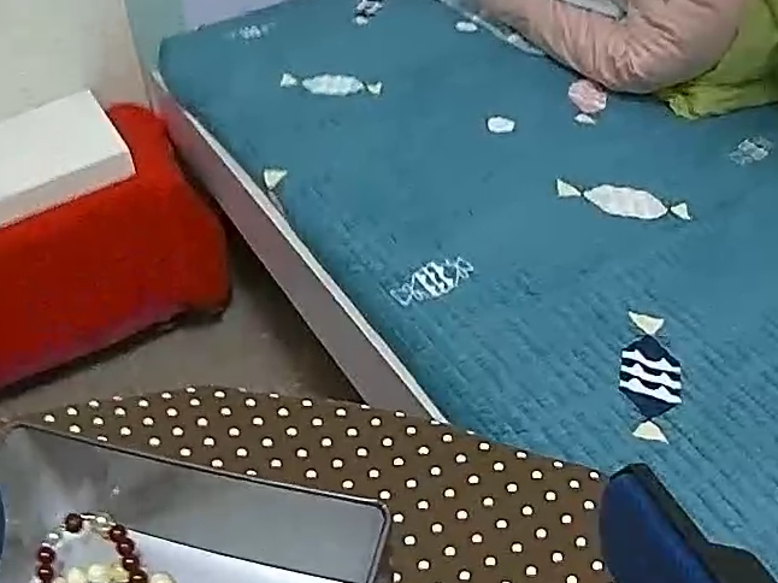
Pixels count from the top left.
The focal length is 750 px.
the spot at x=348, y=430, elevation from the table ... 0 millimeters
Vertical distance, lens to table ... 265 millimeters
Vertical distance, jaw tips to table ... 155 millimeters
